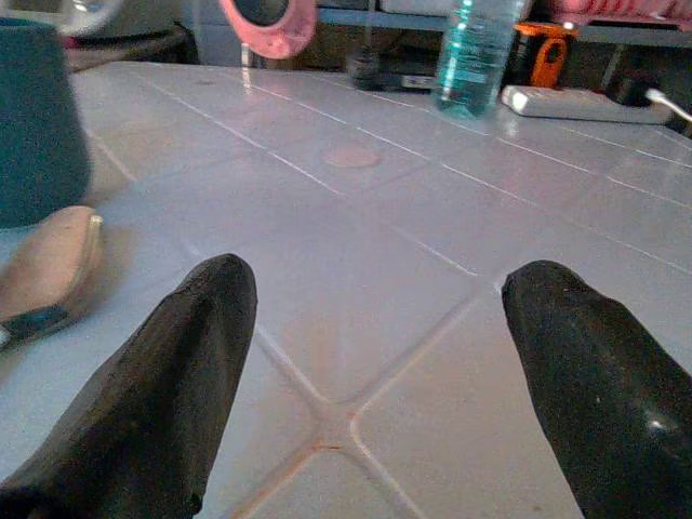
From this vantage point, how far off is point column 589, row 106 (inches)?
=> Roughly 19.5 in.
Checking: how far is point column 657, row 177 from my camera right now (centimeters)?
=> 36.0 cm or so.
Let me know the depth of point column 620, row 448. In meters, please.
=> Depth: 0.062 m.
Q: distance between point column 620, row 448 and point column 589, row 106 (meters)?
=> Somewhere around 0.531 m.
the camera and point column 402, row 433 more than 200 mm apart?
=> No
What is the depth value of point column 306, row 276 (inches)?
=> 8.4 in.
